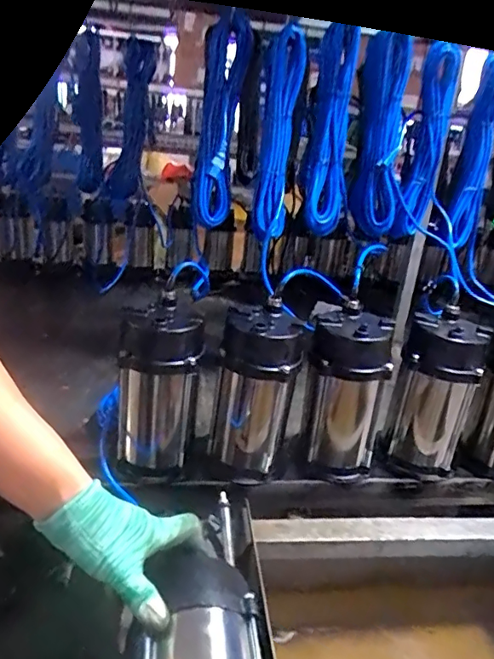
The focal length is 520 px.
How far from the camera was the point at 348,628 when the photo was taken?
739mm

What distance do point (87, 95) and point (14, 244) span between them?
1.800 feet

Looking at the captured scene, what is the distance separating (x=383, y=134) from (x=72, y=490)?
0.762 meters

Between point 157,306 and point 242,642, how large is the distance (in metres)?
0.448

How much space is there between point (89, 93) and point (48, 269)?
589 mm

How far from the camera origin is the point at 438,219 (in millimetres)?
1074

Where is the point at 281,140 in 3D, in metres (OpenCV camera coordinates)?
(0.060, -0.328, 0.902)

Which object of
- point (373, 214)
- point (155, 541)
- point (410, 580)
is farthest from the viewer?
point (373, 214)

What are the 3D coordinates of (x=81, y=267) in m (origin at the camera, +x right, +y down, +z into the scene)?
(-0.510, -0.190, 1.596)

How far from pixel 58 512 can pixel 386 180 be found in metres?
0.778

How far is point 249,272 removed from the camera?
5.454 ft

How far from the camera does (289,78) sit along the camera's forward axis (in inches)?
34.50

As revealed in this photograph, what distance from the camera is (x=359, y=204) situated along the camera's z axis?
109.0cm

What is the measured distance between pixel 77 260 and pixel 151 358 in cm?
100.8

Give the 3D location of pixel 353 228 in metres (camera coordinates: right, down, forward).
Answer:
(0.245, -0.231, 1.188)

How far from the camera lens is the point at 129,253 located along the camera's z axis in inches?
61.19

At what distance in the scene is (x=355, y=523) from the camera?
2.406 ft

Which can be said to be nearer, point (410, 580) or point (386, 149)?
point (410, 580)

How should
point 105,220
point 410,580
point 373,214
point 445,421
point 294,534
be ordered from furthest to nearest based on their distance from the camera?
point 105,220, point 373,214, point 445,421, point 410,580, point 294,534

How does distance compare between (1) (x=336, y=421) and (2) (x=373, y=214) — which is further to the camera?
(2) (x=373, y=214)

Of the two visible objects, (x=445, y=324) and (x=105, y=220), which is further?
(x=105, y=220)

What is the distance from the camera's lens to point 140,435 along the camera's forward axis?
0.782 metres

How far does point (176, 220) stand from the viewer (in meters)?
1.542
